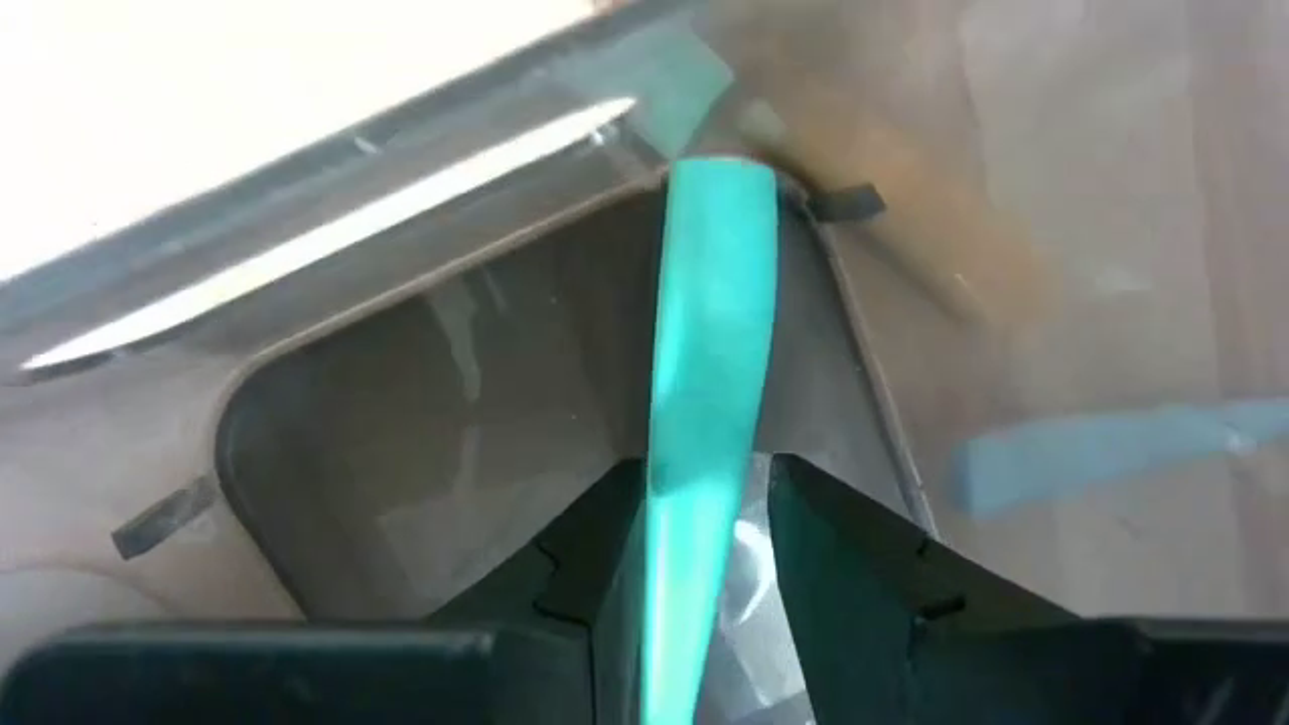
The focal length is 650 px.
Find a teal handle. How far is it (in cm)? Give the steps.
Location: (718, 280)
Opposite edges: (648, 437), (753, 446)
Apparent size = sqrt((753 - 648)^2 + (446 - 437)^2) = 105 px
Real size: about 1.7 cm
Distance = focal length * real size / apparent size = 650 * 1.7 / 105 = 10.5 cm
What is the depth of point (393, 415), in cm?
11.8
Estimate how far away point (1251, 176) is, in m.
0.131
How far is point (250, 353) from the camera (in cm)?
11.3
